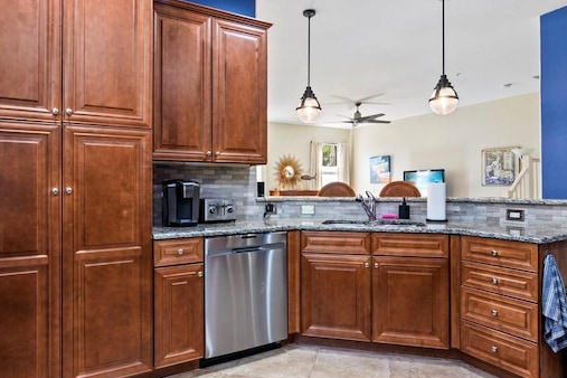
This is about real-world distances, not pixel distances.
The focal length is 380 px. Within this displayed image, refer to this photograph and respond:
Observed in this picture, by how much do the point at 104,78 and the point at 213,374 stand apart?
1.85m

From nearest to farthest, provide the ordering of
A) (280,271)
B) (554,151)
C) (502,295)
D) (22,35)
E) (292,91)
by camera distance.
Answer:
(22,35) → (502,295) → (280,271) → (554,151) → (292,91)

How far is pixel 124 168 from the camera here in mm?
2110

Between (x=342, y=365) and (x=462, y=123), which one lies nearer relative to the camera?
(x=342, y=365)

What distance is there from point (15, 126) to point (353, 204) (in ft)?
7.91

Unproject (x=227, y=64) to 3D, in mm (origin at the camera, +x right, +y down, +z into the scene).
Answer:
(-400, -886, 2756)

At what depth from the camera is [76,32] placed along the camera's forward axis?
2.01m

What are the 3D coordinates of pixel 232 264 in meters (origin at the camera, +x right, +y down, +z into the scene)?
(-0.33, 0.49, 2.45)

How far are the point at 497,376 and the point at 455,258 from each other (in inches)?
28.8

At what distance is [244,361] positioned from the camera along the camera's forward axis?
251 centimetres

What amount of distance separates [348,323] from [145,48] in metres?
2.19

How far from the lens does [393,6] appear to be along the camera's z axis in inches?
132

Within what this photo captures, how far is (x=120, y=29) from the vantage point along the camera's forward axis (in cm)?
215

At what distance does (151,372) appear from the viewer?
2.23 meters

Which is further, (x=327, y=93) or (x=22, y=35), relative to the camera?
(x=327, y=93)

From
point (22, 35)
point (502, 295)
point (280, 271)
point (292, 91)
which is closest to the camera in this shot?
point (22, 35)

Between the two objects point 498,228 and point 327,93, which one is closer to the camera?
point 498,228

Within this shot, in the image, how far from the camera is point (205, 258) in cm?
235

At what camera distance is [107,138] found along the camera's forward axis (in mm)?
2072

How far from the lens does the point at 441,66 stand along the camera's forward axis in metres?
4.96

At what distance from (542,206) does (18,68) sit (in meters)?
3.27

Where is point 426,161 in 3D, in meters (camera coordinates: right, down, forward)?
(2.98, -0.56, 8.04)

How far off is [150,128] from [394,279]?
1.83m
